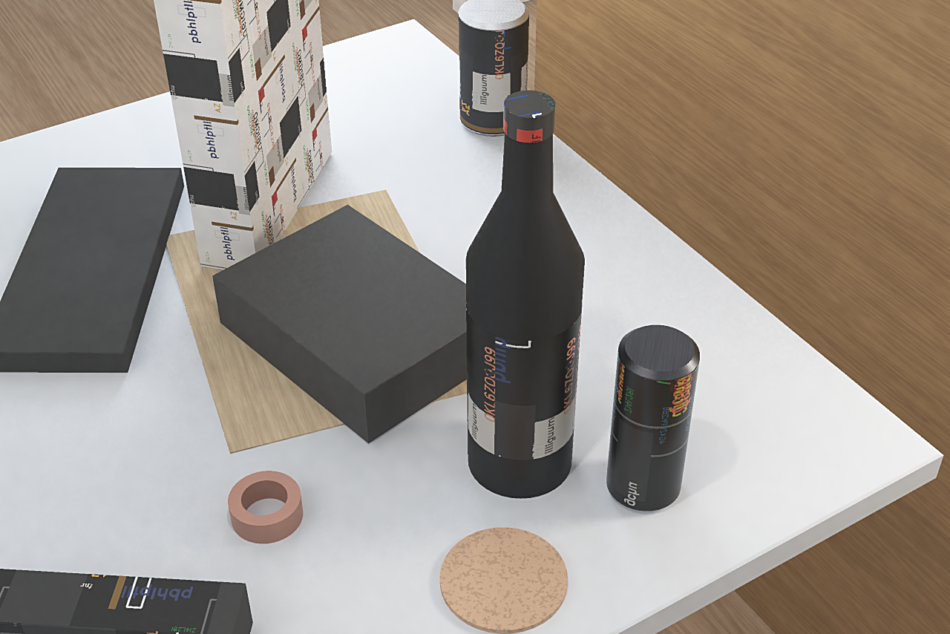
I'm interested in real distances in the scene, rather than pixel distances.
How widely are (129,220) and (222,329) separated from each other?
6.15 inches

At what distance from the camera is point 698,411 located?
1.002 m

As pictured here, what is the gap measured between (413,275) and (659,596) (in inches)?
12.81

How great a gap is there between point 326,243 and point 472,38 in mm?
274

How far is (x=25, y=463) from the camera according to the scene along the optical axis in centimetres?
96.4

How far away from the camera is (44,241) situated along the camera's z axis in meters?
1.129

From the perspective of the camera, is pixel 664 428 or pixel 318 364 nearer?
pixel 664 428

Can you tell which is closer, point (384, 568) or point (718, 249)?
point (384, 568)

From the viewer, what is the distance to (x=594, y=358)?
1.048 metres

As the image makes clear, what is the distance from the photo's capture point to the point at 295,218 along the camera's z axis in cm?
118.6

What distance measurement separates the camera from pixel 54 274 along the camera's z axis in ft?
3.593

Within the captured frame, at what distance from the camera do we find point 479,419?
0.905 meters

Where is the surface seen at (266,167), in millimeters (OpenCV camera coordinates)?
(-173, -125, 1103)

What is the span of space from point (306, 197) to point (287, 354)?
248 millimetres

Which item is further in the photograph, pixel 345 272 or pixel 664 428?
pixel 345 272

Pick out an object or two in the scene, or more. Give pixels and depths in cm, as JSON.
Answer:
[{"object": "bottle", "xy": [523, 317], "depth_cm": 82.6}]

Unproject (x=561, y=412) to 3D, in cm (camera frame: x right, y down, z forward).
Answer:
(5.8, 6.5, 89.5)

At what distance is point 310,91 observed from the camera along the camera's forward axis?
1.179 metres
